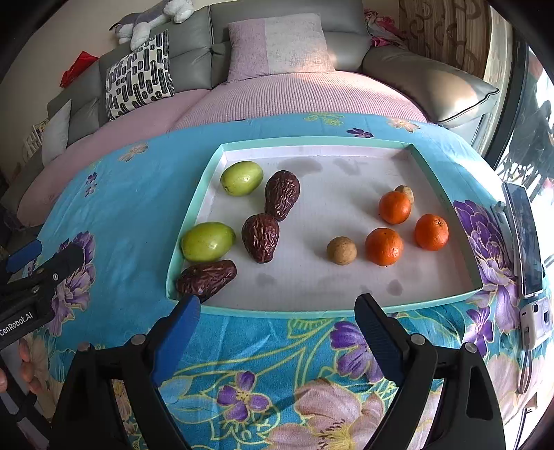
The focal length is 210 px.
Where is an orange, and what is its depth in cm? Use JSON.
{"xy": [383, 242], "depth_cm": 16.5}
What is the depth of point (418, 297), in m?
0.161
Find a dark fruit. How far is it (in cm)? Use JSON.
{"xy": [260, 228], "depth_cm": 18.6}
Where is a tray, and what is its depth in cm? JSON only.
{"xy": [345, 175], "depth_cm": 25.9}
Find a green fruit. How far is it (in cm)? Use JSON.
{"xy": [243, 177], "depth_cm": 22.8}
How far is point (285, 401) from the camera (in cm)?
12.6
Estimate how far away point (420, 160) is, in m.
0.236
